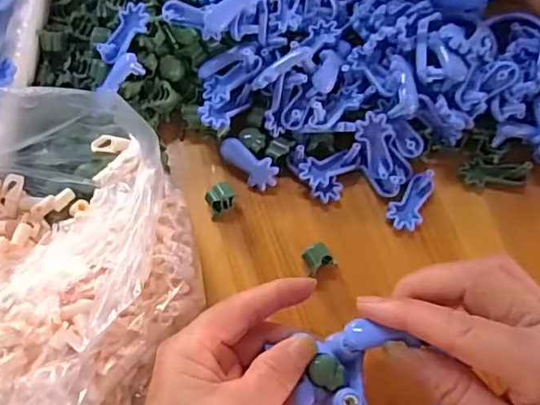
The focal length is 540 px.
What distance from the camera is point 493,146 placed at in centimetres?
36.2

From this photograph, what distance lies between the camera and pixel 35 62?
0.334 meters

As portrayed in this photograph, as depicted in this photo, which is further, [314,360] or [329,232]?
[329,232]

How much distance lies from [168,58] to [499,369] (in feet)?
0.819

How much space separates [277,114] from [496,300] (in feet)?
0.531

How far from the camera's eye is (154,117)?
0.340 m

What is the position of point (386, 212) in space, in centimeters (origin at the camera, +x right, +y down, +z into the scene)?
(6.8, 0.7, 34.3)

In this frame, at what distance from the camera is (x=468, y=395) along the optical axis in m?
0.235

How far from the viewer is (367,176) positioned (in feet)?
1.153

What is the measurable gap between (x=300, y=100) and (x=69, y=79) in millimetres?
148

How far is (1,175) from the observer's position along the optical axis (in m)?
0.281

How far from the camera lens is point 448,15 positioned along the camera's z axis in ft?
1.243

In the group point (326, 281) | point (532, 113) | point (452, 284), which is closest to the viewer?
point (452, 284)

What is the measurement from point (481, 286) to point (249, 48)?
18.8cm

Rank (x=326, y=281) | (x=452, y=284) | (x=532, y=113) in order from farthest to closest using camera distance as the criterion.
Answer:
(x=532, y=113), (x=326, y=281), (x=452, y=284)

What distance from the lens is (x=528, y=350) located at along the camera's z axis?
0.726ft

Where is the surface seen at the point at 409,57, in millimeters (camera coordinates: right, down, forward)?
(82, -87, 353)

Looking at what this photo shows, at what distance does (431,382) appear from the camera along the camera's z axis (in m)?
0.243

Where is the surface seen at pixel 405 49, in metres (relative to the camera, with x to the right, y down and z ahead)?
(0.079, -0.092, 0.352)

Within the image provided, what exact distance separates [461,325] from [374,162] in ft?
0.445

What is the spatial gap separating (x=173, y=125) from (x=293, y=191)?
0.286 ft

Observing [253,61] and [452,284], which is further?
[253,61]
